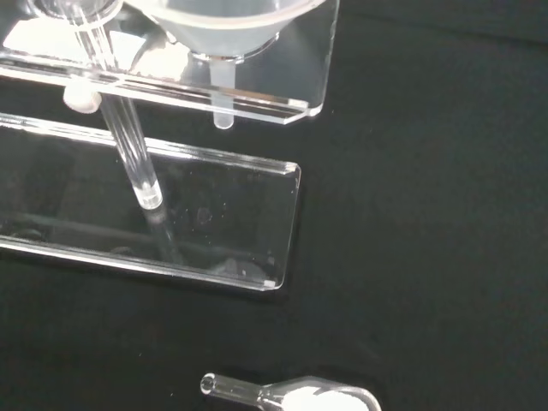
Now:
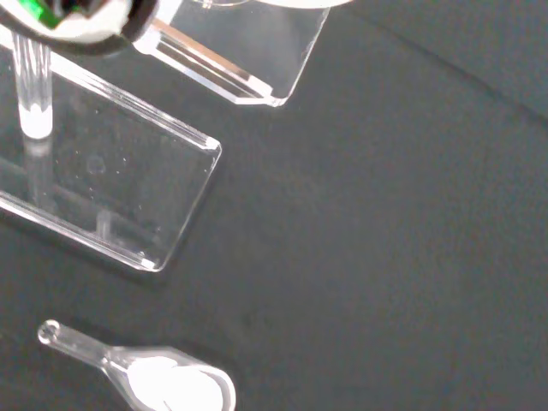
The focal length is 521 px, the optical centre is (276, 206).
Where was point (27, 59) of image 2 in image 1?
[128, 148]
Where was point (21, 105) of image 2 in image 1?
[135, 186]
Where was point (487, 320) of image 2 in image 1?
out of view
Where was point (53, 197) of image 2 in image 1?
[179, 251]
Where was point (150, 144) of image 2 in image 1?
[240, 184]
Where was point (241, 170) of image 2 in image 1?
[323, 181]
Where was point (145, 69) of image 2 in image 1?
hidden
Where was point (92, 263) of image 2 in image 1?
[225, 295]
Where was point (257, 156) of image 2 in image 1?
[333, 164]
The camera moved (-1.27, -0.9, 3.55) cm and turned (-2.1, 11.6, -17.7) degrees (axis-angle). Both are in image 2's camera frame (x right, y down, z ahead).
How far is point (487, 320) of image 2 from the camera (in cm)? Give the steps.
Same point in image 1: out of view, so can't triangulate
Depth by eye ≈ 38.3 cm
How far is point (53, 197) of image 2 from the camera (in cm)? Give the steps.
Same point in image 1: (179, 251)
Lens distortion: small
With the camera's turn undone = (179, 251) rotated by (2.1, -11.6, 17.7) degrees = (59, 184)
Parallax in y = 184 - 197 = -13 px
Pixels from centre = 184 - 206 = -22 px
Depth = (focal length * move down - pixels from centre * move ahead) / parallax = (521 * (-0.9) - (-22) * 3.55) / (-13) = (-468.9 - (-78.1)) / (-13) = -390.8 / (-13) = 30.1 cm
